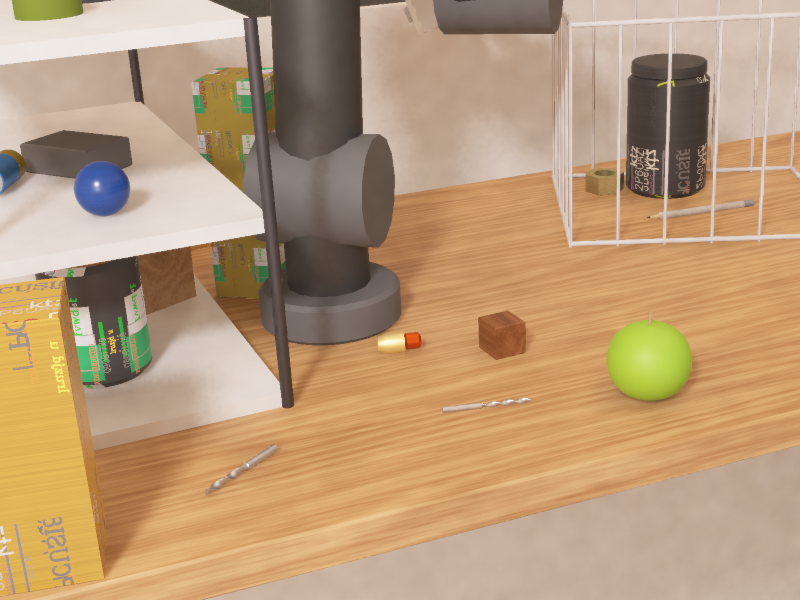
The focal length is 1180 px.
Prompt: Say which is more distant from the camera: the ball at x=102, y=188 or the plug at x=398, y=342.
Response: The plug

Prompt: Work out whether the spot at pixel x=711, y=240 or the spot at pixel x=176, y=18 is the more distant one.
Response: The spot at pixel x=711, y=240

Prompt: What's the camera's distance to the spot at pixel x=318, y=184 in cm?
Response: ~95.5 cm

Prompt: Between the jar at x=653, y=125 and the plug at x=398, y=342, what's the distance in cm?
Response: ~48.4 cm

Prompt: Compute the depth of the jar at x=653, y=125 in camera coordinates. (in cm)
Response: ~129.0 cm

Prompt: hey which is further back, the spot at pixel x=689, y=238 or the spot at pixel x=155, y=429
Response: The spot at pixel x=689, y=238

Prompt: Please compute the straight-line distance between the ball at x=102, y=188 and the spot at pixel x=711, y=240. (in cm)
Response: ~62.2 cm

